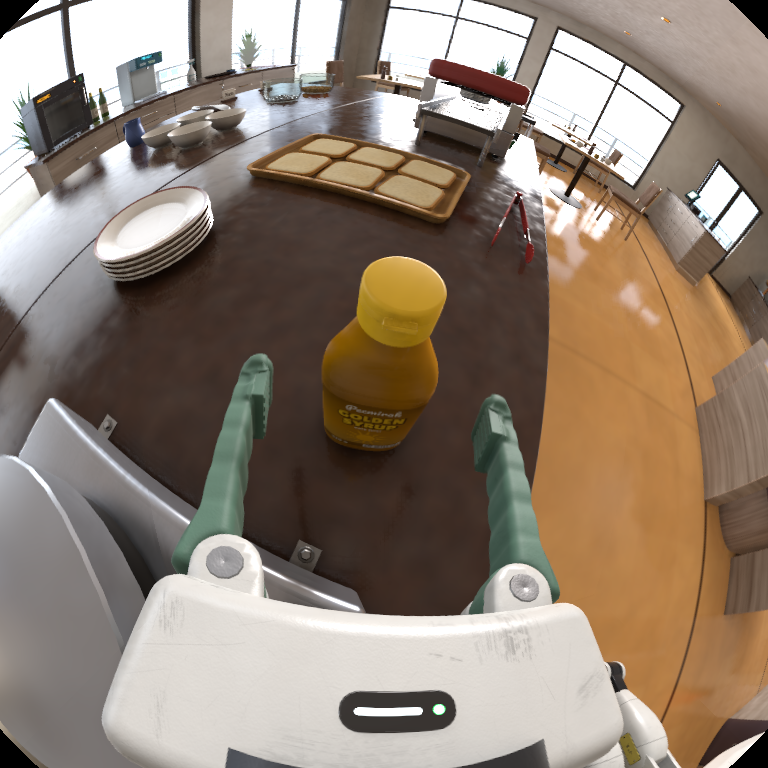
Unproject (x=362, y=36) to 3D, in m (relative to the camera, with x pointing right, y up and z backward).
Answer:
(-0.417, 6.737, -3.278)

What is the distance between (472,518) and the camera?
0.253 m

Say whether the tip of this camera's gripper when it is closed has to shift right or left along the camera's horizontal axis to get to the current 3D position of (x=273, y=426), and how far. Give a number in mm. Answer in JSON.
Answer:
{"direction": "left", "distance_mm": 95}

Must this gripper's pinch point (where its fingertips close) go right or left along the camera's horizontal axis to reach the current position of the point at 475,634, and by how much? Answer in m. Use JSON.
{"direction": "right", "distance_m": 0.022}

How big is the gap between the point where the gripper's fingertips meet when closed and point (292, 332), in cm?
17.9

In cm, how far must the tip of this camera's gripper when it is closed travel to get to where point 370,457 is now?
10.6

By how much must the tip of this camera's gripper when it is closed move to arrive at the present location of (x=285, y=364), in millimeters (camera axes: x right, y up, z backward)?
(-94, 28, -121)

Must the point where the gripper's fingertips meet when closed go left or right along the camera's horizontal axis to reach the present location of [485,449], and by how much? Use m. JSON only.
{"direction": "right", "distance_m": 0.054}

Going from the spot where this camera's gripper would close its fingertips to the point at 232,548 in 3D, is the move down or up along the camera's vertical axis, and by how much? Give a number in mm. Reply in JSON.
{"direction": "down", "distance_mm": 31}

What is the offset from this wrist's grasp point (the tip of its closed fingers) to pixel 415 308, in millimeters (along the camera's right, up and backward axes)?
(16, 39, 56)

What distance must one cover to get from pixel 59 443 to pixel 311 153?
0.679 metres

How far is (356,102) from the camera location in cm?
93.5

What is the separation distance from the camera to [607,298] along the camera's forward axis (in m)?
2.029

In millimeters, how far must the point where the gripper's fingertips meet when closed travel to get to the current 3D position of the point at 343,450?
107

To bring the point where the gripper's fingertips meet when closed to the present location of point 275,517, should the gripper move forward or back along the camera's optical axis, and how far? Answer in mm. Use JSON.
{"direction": "forward", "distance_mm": 52}

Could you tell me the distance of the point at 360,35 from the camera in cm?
326.2

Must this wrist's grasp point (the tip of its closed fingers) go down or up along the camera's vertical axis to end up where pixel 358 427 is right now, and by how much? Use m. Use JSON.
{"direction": "down", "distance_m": 0.022}

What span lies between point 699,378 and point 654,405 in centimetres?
123.5

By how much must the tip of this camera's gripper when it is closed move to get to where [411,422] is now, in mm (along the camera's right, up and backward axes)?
(23, -18, -38)

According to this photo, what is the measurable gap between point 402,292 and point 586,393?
1778mm
